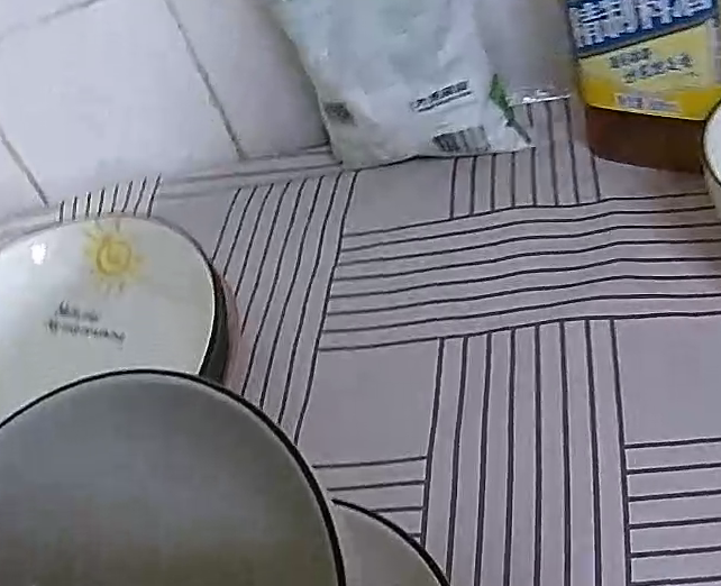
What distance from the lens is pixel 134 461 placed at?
0.17 m

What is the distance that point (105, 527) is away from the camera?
17.0 centimetres

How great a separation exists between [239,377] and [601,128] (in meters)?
0.21

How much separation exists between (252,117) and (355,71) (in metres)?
0.11

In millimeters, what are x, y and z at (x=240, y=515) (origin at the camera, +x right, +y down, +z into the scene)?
(-24, 44, 159)

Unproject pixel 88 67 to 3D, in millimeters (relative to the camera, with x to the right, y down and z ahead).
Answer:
(-162, -142, 476)

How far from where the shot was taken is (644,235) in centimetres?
35.8

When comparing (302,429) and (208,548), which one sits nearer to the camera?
(208,548)

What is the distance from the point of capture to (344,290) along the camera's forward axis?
0.39 m

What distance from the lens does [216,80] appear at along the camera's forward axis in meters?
0.48

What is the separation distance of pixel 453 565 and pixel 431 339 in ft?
0.35

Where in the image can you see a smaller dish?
(404, 573)

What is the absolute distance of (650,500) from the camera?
268 millimetres

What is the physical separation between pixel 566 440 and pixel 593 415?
1.5 cm

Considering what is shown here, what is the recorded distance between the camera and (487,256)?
1.240ft

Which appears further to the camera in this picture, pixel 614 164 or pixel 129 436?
pixel 614 164

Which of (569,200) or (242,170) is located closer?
(569,200)

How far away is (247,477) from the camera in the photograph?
0.516 ft
